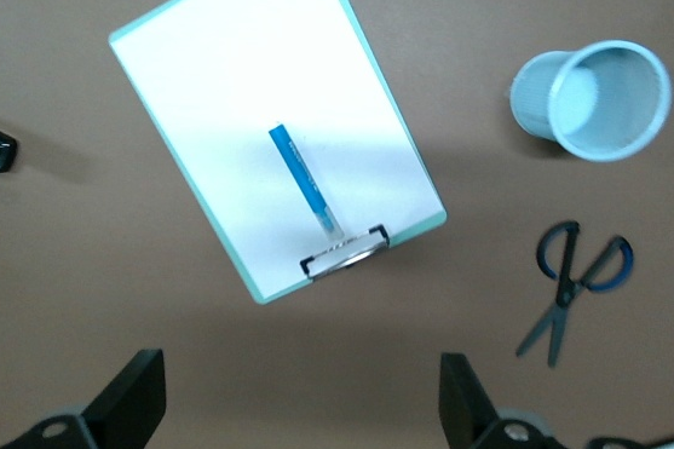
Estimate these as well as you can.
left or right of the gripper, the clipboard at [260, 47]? Left.
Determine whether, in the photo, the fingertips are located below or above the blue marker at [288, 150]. Below.
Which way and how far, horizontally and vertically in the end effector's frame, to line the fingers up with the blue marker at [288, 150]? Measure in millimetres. Left: 34 millimetres / up: 68 millimetres.
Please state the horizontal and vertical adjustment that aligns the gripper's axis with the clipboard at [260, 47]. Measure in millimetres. Left: 60 millimetres / up: 166 millimetres.
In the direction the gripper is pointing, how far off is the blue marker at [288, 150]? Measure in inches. About 11.7 inches.
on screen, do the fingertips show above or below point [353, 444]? Above.
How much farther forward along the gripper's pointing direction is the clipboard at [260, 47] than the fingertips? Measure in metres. About 0.303 metres.
